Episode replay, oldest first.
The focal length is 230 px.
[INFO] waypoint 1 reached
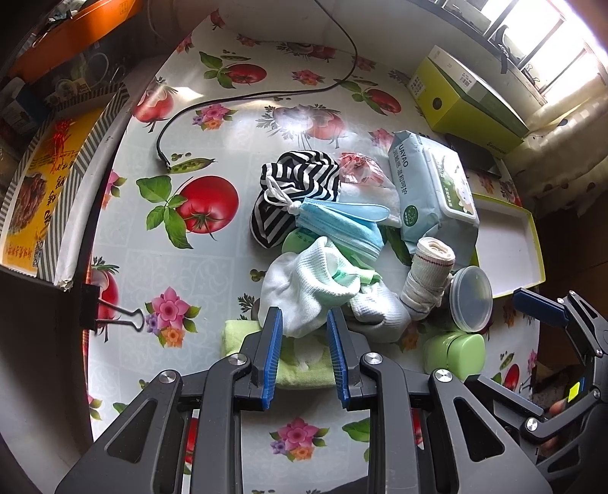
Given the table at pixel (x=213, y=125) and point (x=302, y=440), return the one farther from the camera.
table at pixel (x=213, y=125)

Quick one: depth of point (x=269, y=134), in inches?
10.3

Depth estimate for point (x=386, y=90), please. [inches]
13.8

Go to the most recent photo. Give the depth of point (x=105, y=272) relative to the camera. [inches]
7.2

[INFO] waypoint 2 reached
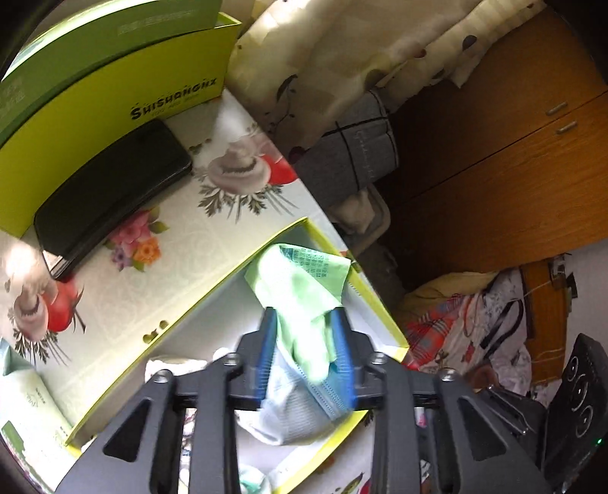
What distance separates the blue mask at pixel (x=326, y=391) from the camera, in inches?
5.6

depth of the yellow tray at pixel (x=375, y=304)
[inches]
7.3

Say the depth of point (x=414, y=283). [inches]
39.0

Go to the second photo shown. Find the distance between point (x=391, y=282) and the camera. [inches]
39.4

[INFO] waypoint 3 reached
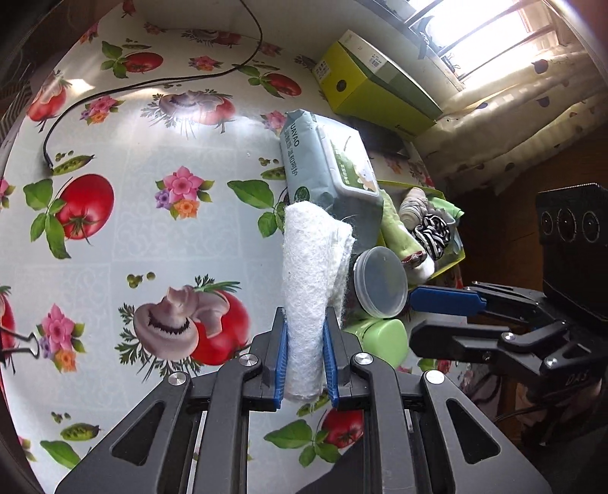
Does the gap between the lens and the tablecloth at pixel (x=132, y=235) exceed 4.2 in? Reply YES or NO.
YES

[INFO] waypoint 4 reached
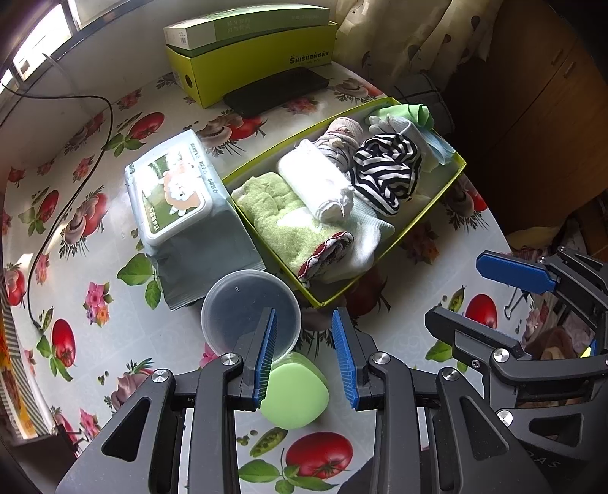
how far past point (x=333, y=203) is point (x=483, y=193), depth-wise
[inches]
22.8

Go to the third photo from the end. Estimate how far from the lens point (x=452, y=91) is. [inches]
17.6

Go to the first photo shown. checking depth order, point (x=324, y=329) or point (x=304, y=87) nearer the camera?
point (x=324, y=329)

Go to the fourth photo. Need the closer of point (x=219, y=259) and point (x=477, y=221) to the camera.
point (x=219, y=259)

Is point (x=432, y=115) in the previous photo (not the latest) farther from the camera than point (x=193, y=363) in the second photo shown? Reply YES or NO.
YES

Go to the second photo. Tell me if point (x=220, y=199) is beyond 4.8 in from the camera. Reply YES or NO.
YES

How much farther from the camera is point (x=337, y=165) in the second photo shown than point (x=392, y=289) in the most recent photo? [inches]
9.3

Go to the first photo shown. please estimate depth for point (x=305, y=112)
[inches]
11.2

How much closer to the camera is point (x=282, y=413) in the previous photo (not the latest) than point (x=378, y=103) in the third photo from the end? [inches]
11.9

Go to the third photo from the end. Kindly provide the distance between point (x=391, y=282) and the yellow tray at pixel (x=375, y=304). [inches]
34.9

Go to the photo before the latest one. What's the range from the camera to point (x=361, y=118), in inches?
15.5

